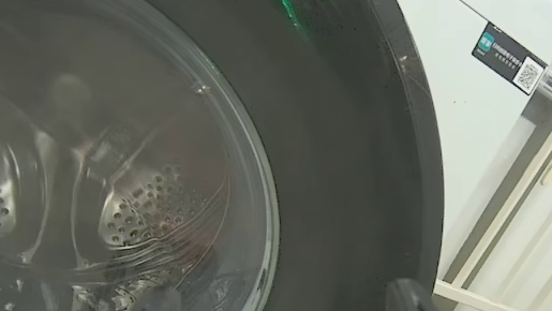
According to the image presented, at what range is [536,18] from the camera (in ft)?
1.270

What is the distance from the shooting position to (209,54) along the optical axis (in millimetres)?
314

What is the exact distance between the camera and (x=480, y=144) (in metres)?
0.395

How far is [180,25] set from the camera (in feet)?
1.034

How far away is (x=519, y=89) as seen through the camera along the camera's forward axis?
1.300 feet

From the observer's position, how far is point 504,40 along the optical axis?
385 mm

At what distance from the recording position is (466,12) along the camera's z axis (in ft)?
1.220

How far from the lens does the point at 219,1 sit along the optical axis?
0.304 m
